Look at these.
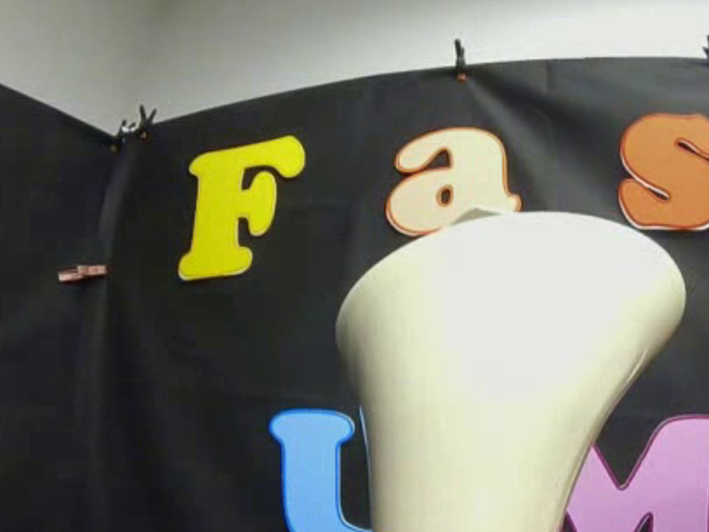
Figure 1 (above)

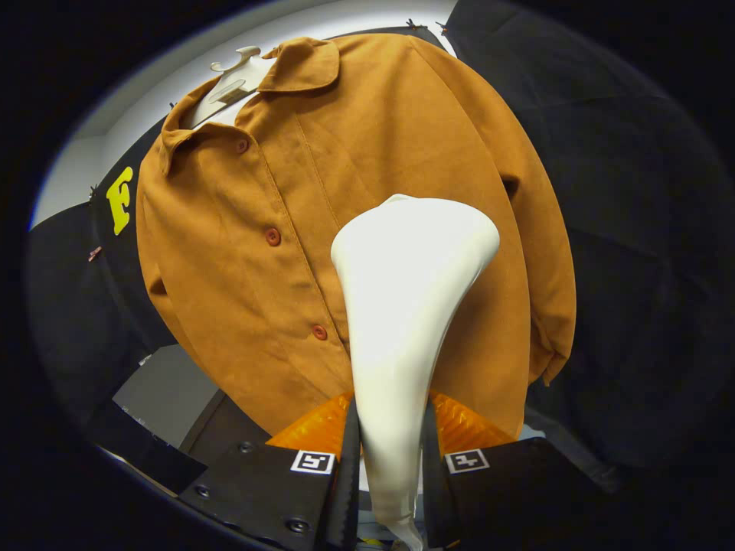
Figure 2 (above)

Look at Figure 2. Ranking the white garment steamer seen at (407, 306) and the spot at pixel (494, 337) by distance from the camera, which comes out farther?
Of the white garment steamer seen at (407, 306) and the spot at pixel (494, 337), the more distant from the viewpoint is the spot at pixel (494, 337).
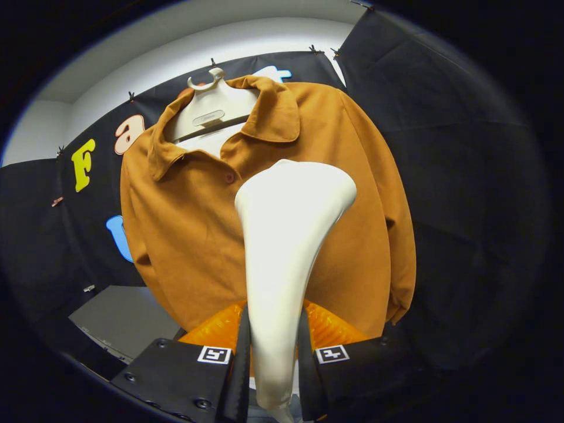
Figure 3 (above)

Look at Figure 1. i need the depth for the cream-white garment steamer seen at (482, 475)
Along the camera's viewing axis, the cream-white garment steamer seen at (482, 475) is 106 mm out.
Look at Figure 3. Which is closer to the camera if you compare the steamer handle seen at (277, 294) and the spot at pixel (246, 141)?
In the depth comparison of the steamer handle seen at (277, 294) and the spot at pixel (246, 141), the closer one is the steamer handle seen at (277, 294).
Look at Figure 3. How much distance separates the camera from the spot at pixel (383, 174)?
The spot at pixel (383, 174) has a depth from the camera of 235 mm.
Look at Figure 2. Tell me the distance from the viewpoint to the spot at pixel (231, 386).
The depth of the spot at pixel (231, 386) is 247 mm.
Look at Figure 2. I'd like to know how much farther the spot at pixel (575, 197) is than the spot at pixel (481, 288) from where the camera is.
The extra depth of the spot at pixel (575, 197) over the spot at pixel (481, 288) is 253 mm.
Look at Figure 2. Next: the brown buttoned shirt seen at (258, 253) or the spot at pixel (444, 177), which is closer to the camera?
Of the brown buttoned shirt seen at (258, 253) and the spot at pixel (444, 177), the camera is closer to the spot at pixel (444, 177).
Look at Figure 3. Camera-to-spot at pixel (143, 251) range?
Looking through the camera, the spot at pixel (143, 251) is about 252 mm away.
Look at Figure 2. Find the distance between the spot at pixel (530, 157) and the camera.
The z-distance from the camera to the spot at pixel (530, 157) is 148 mm.
